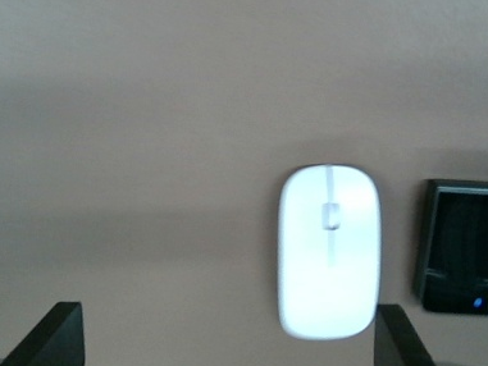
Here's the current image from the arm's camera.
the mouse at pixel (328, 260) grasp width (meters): 0.06
